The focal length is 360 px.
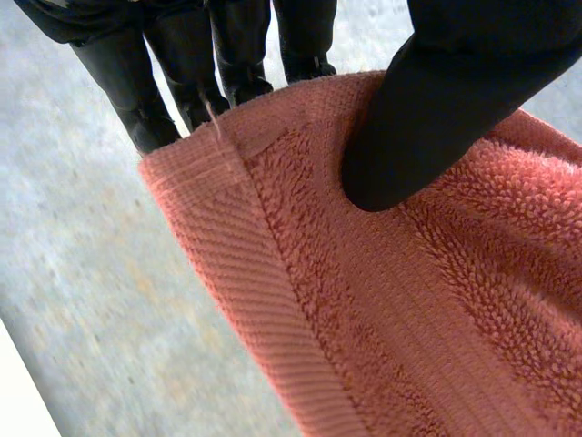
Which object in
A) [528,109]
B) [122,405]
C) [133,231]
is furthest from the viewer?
[528,109]

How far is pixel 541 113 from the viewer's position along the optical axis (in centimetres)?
82.2

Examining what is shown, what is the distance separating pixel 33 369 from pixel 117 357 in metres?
0.136

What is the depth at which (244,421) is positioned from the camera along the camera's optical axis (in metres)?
0.576

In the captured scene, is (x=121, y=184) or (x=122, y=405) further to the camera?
(x=121, y=184)

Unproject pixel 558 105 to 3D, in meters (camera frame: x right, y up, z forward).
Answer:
(0.627, 0.274, 0.832)

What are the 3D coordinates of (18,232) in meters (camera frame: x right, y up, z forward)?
(-0.519, -0.021, 0.672)

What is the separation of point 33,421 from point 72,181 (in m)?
0.424

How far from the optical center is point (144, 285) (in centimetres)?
64.7

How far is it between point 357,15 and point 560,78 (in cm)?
52.0

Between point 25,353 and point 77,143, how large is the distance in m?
0.415

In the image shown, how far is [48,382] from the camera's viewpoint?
58.4 centimetres

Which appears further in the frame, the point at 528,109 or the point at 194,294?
the point at 528,109

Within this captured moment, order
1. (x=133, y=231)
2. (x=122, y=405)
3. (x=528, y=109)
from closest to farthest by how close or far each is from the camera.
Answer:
1. (x=122, y=405)
2. (x=133, y=231)
3. (x=528, y=109)

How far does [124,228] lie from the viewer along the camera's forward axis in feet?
2.240

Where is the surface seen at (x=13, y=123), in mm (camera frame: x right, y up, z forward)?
(-595, 210, 755)

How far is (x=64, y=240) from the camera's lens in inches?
26.36

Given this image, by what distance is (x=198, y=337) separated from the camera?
619 mm

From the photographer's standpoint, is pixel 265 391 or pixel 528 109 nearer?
pixel 265 391

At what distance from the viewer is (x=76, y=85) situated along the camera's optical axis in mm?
798

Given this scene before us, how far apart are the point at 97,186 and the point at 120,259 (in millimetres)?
167

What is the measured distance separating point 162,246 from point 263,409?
34.0 cm

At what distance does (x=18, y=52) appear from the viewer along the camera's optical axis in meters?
0.824
